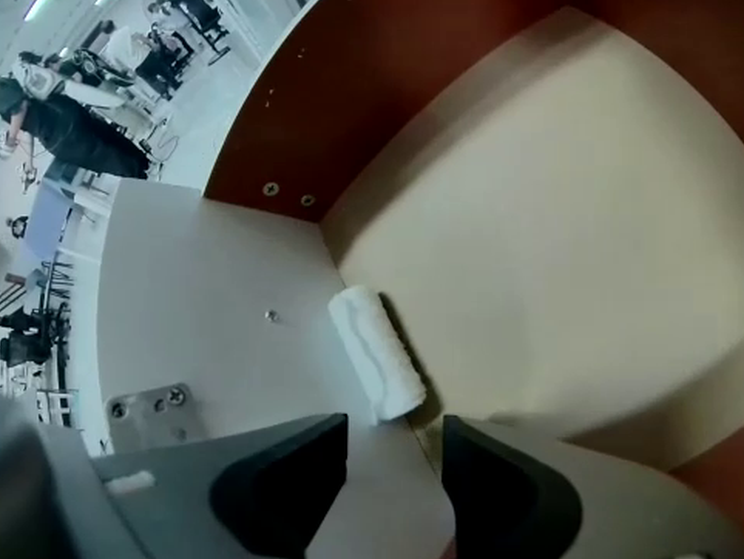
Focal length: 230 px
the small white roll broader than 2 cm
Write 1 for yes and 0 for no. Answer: 1
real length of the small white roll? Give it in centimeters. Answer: 8.1
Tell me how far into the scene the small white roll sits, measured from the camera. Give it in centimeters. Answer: 13.5
